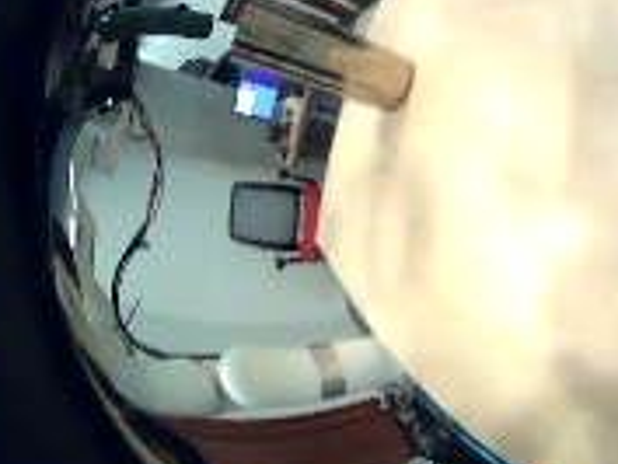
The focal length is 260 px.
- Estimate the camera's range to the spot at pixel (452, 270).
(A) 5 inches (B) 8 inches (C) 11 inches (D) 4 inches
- C
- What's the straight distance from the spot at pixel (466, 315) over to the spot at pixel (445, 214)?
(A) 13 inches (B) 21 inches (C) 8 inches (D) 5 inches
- D
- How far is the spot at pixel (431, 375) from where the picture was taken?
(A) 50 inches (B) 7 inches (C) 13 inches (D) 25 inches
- C
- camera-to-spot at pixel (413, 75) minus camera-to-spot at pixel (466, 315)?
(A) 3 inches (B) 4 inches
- B
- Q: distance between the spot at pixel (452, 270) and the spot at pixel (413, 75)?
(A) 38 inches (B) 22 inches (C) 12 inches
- C
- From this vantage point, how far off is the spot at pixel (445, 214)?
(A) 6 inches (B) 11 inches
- B
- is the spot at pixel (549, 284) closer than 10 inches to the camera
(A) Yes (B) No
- A
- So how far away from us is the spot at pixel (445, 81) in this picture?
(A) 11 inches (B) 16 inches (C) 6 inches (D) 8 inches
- A
